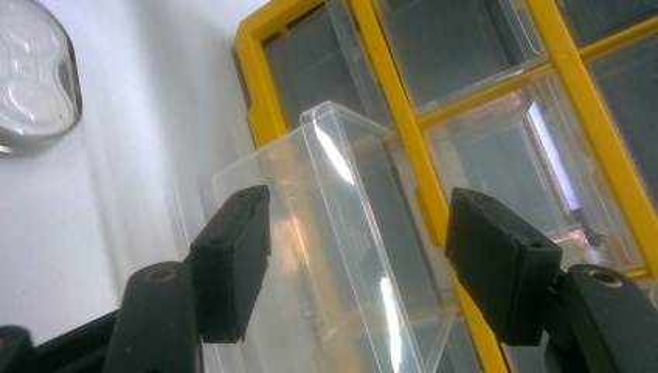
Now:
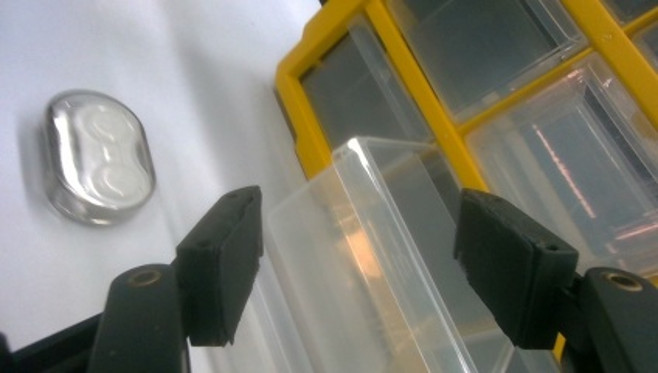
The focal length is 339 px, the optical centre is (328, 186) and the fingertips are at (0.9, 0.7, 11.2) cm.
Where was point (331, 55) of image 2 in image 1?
[299, 24]
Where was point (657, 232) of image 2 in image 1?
[570, 242]
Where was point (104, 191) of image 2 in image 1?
[8, 110]
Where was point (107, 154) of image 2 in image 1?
[17, 65]
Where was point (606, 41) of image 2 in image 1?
[563, 60]
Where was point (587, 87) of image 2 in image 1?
[542, 100]
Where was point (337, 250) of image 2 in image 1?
[281, 228]
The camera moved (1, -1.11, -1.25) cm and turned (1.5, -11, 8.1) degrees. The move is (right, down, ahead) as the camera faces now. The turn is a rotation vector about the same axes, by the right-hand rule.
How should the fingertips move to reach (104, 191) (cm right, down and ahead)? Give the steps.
Match in image 1: (8, 110)
Lens distortion: small
Corrected for the turn = (8, 110) rotated by (-1.5, 11, -8.1) degrees = (109, 164)
Disparity in y = 164 - 191 = -27 px
Pixels from centre = 164 - 186 = -22 px
Depth = (focal length * move down - pixels from centre * move ahead) / disparity = (339 * (-1.11) - (-22) * (-1.25)) / (-27) = (-376.29 - 27.5) / (-27) = -403.79 / (-27) = 15.0 cm
Right of the camera = (x - centre x) * depth / focal length = (104 - 328) * 15.0 / 339 = -9.9 cm
Down from the camera = (y - centre y) * depth / focal length = (191 - 186) * 15.0 / 339 = 0.2 cm
From the fingertips = (right, down, depth) - fingertips = (-9.9, 0.2, 15.0) - (0.9, 0.7, 11.2) = (-10.8, -0.5, 3.8) cm
If I closed now, would that point be between the fingertips? no
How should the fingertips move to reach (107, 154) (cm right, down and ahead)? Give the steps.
Match in image 1: (17, 65)
Lens distortion: small
Corrected for the turn = (17, 65) rotated by (-1.5, 11, -8.1) degrees = (111, 125)
Disparity in y = 125 - 154 = -29 px
Pixels from centre = 125 - 186 = -61 px
Depth = (focal length * move down - pixels from centre * move ahead) / disparity = (339 * (-1.11) - (-61) * (-1.25)) / (-29) = (-376.29 - 76.25) / (-29) = -452.54 / (-29) = 15.6 cm
Right of the camera = (x - centre x) * depth / focal length = (107 - 328) * 15.6 / 339 = -10.2 cm
Down from the camera = (y - centre y) * depth / focal length = (154 - 186) * 15.6 / 339 = -1.5 cm
From the fingertips = (right, down, depth) - fingertips = (-10.2, -1.5, 15.6) - (0.9, 0.7, 11.2) = (-11.1, -2.2, 4.4) cm
If I closed now, would that point be between the fingertips? no
